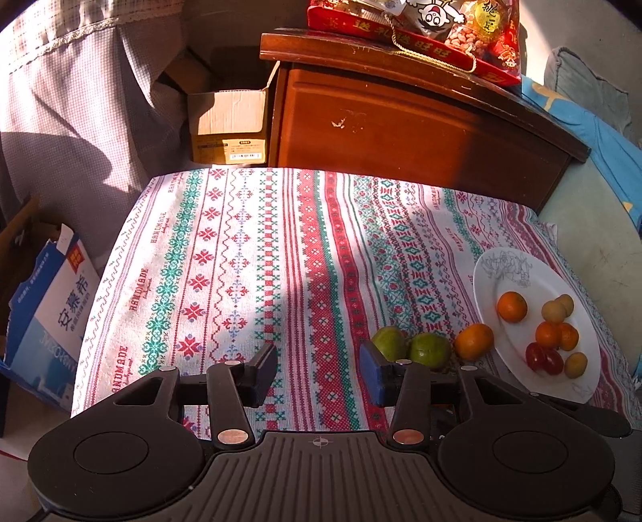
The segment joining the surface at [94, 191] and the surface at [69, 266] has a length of 0.122 metres.
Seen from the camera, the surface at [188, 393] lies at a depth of 0.087 metres.
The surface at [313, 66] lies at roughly 0.256 metres from the camera.
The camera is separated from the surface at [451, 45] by 0.366 metres.
